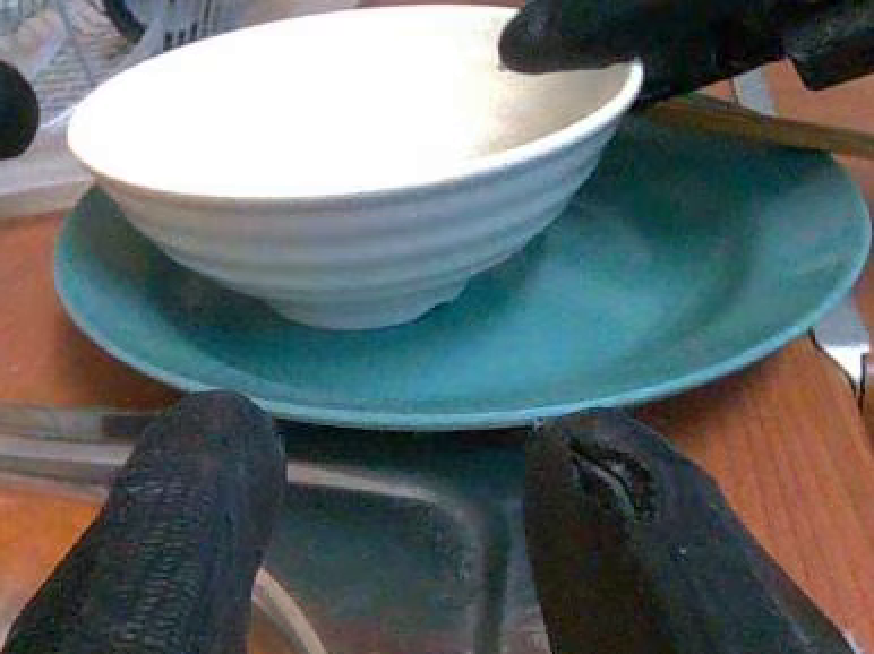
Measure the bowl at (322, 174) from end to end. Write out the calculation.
Actual size ≈ 12.3 cm
Edges: (122, 205), (614, 130)
Apparent size = √((614 − 122)² + (205 − 130)²) = 498 px
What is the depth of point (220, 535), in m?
0.073
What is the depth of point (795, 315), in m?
0.211
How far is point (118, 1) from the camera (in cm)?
48.5
